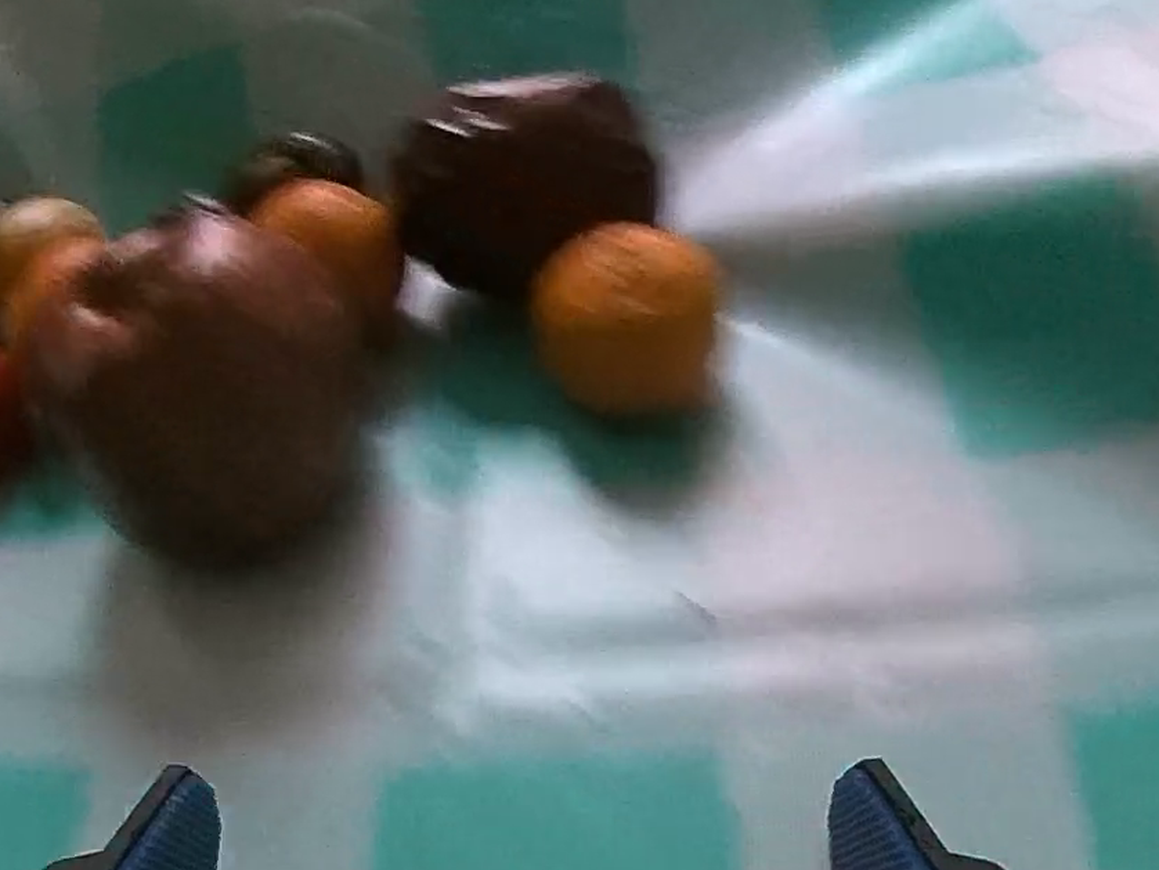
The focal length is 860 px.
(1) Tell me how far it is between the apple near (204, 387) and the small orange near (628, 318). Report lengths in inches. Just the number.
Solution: 3.0
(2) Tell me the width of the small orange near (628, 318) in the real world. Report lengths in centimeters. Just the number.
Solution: 3.7
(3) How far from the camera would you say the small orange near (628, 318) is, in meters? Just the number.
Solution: 0.154
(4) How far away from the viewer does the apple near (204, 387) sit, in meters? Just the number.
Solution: 0.135
